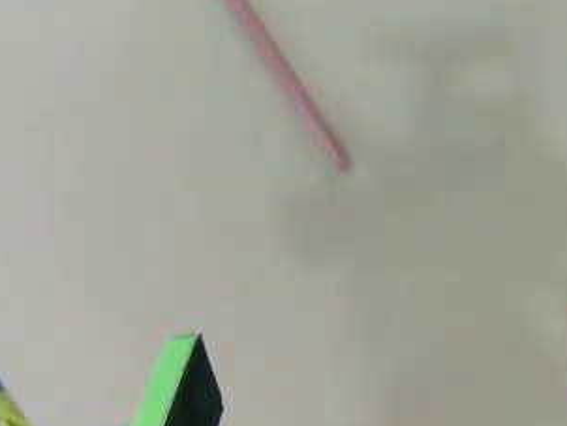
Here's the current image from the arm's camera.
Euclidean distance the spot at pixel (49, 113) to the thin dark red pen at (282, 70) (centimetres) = 17
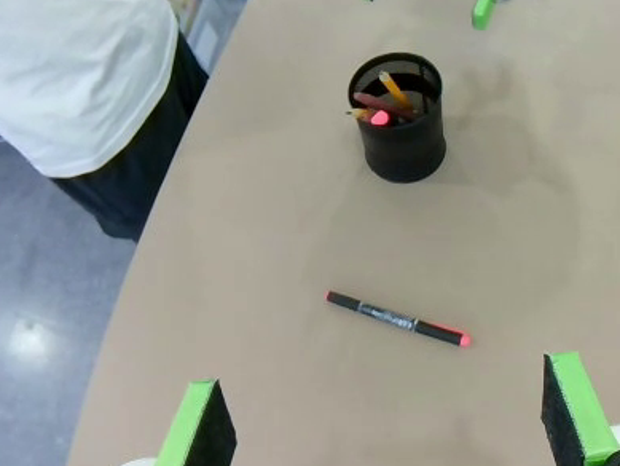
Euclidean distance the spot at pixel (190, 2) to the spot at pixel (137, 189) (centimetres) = 123
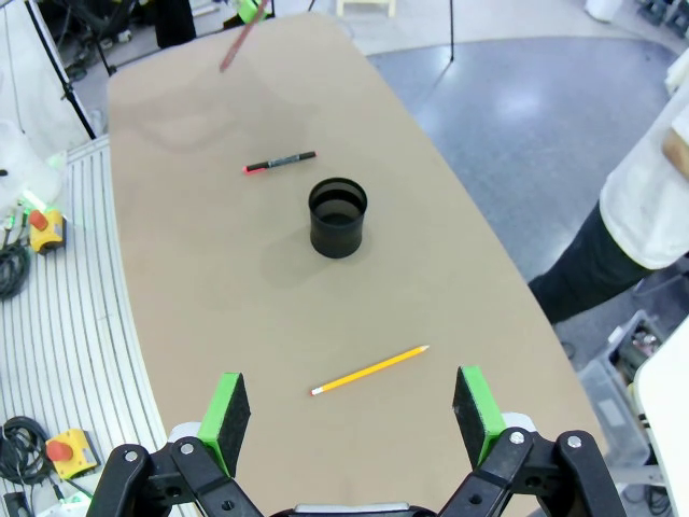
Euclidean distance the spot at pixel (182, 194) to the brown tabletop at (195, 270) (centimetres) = 16
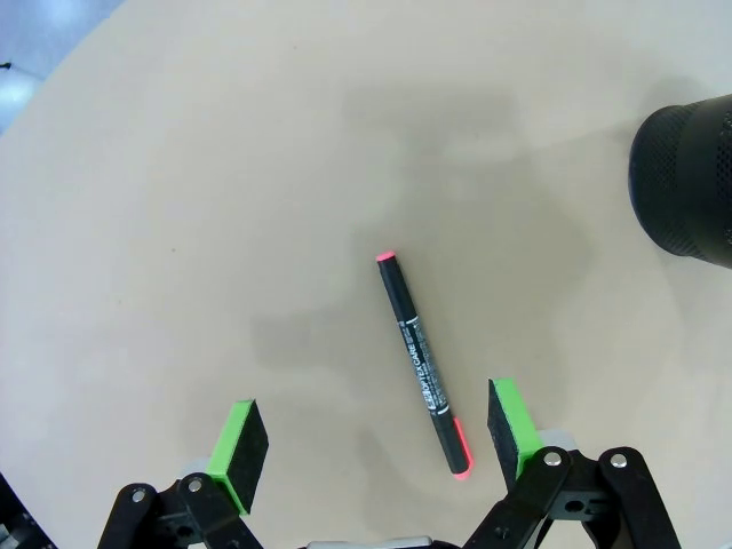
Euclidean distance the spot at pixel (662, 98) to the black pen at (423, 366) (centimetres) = 19
